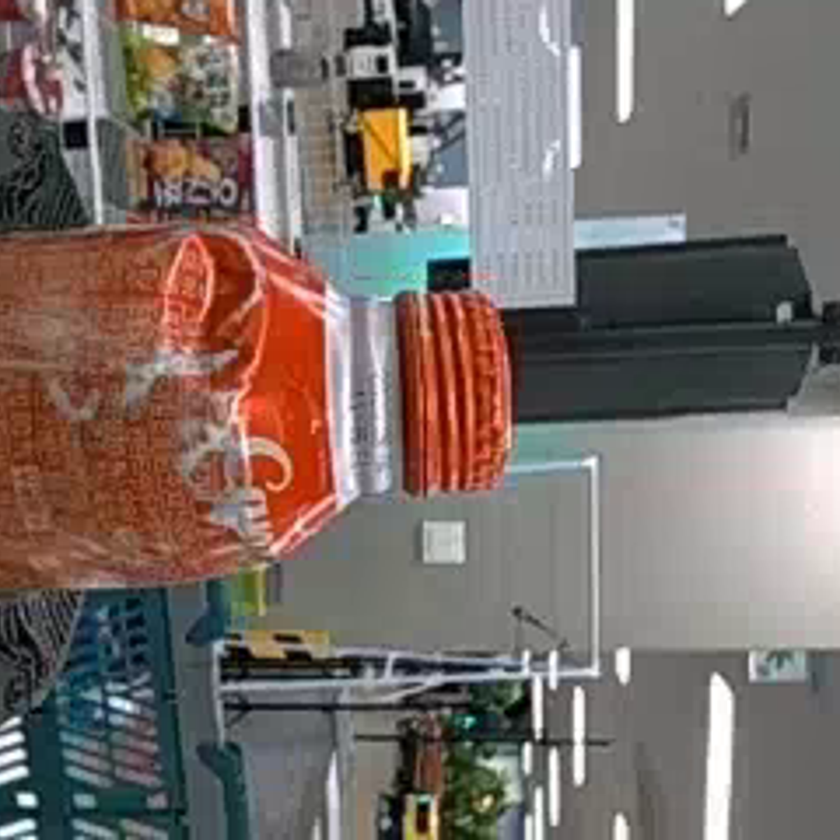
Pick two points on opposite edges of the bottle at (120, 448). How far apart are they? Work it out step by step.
Physical span ≈ 6.4 cm
Edge pixels: (114, 228), (125, 585)
Apparent span = √((125 - 114)² + (585 - 228)²) = 357 px
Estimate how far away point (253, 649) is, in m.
2.369
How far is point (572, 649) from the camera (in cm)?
218.0
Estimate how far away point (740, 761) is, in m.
3.853
